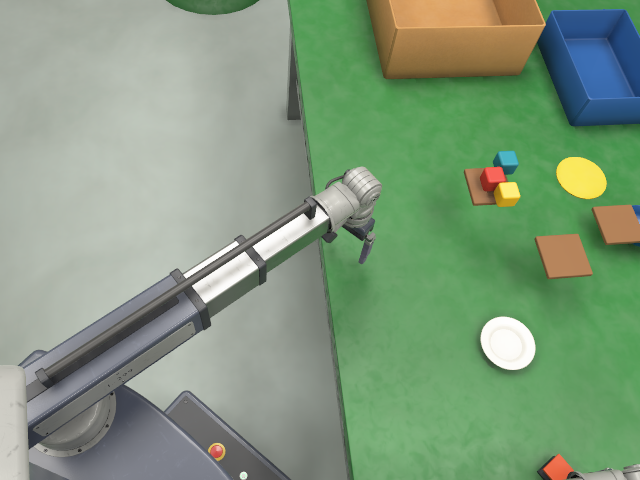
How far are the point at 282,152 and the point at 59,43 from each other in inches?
45.03

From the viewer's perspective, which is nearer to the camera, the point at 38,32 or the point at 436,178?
the point at 436,178

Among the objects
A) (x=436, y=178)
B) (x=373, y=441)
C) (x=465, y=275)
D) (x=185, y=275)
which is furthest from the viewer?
(x=436, y=178)

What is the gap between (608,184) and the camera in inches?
60.22

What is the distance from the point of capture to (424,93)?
162.9 cm

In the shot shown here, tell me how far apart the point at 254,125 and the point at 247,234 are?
529mm

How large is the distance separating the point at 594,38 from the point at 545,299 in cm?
90.7

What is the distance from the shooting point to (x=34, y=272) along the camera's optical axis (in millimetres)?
2118

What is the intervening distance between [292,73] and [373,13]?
25.65 inches

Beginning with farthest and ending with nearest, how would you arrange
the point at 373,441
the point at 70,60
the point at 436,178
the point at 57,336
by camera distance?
1. the point at 70,60
2. the point at 57,336
3. the point at 436,178
4. the point at 373,441

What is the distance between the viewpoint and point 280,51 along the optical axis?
8.972 ft

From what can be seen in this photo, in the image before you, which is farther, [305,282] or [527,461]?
[305,282]

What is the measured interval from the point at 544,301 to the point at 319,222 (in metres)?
0.619

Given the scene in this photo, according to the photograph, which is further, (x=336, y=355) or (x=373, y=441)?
(x=336, y=355)

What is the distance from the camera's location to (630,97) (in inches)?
60.32

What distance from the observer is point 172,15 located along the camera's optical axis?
9.152 feet

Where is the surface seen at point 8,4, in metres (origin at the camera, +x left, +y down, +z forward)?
(1.434, -1.084, 2.738)

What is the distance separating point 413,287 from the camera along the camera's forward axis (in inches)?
52.88

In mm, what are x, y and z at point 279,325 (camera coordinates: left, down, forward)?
(143, 301, 2097)

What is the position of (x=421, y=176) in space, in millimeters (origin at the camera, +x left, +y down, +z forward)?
(-255, -159, 1494)

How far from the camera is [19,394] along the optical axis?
0.398 meters

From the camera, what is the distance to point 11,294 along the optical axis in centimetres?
207.2

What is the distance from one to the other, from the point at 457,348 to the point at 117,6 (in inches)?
93.06
